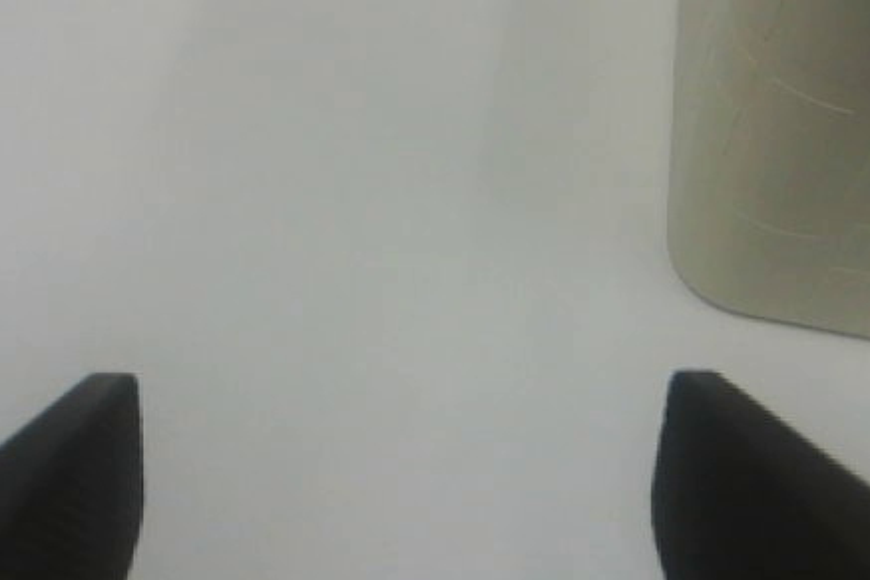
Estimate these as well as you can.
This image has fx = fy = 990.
**Question:** With 0.4 m more along my pointing direction, would I still be short of the beige bin at (857,118)? Yes or no?
**Answer:** No.

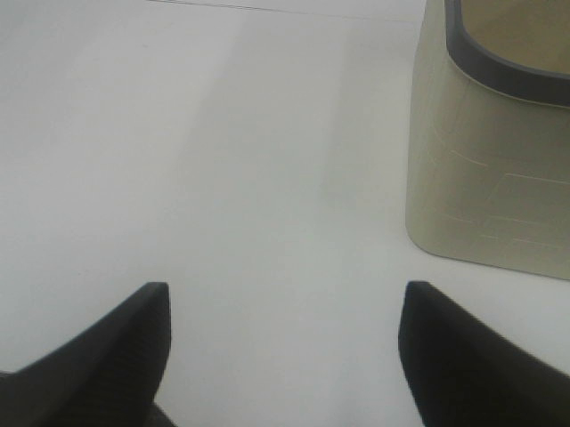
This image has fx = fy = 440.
**Question:** With 0.086 m more along my pointing direction, would I still be short of the beige bin at (490,168)? Yes or no?
**Answer:** Yes.

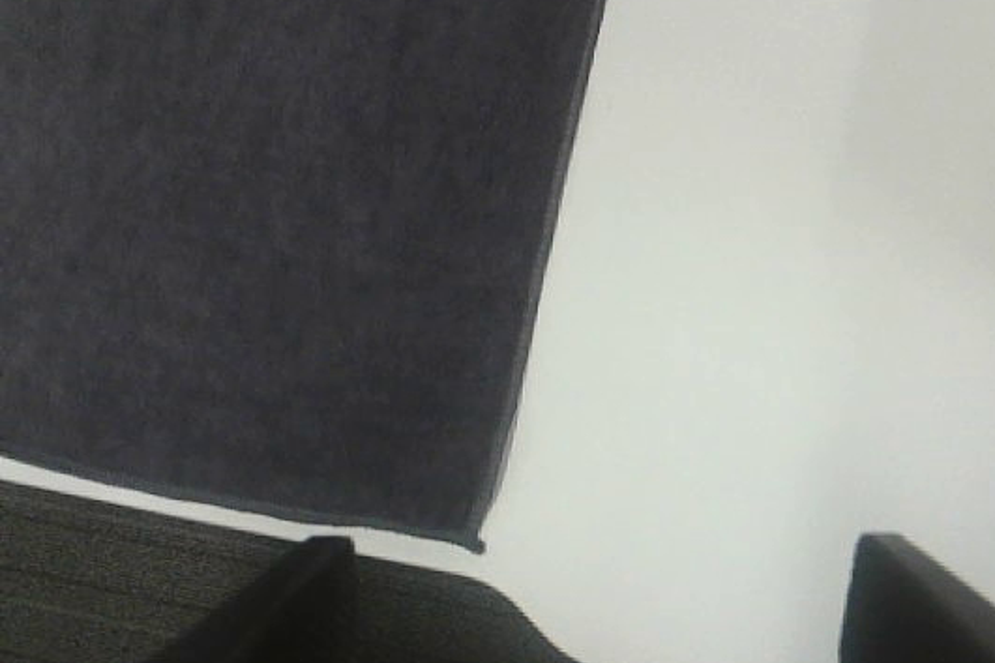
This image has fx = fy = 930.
**Question:** With 0.27 m more along my pointing direction, would I still be short of the dark charcoal-grey towel at (285,152)? Yes or no?
**Answer:** Yes.

